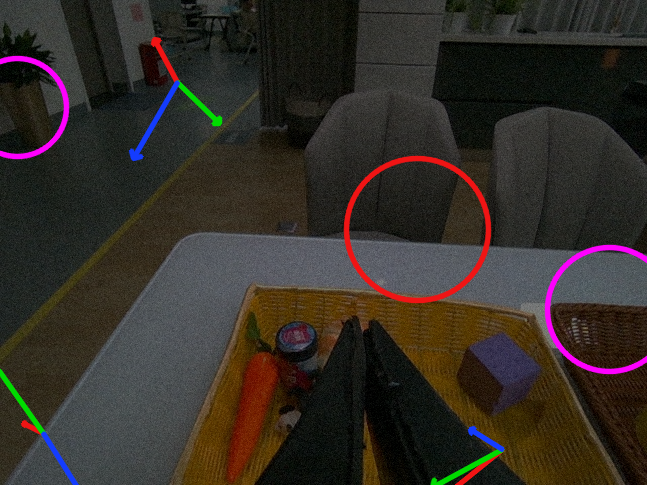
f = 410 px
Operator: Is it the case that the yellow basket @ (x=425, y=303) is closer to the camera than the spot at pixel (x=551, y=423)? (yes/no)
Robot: no
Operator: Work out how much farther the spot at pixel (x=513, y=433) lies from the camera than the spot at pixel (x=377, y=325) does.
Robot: The range offset of the spot at pixel (x=513, y=433) beyond the spot at pixel (x=377, y=325) is 33.6cm.
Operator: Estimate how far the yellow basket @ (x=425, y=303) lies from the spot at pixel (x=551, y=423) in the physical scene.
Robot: The straight-line distance between the spot at pixel (x=551, y=423) and the yellow basket @ (x=425, y=303) is 19.0cm.
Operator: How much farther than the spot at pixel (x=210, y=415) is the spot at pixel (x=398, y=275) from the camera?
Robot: How much farther the spot at pixel (x=398, y=275) is than the spot at pixel (x=210, y=415) from the camera: 32.6cm.
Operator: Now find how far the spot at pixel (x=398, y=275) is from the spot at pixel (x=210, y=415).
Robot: As the crow flies, the spot at pixel (x=210, y=415) to the spot at pixel (x=398, y=275) is 42.2cm.
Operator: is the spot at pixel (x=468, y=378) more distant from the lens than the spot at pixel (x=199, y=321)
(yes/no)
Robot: no
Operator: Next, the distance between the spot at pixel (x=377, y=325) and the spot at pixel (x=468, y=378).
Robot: The spot at pixel (x=377, y=325) and the spot at pixel (x=468, y=378) sit about 42.4cm from each other.
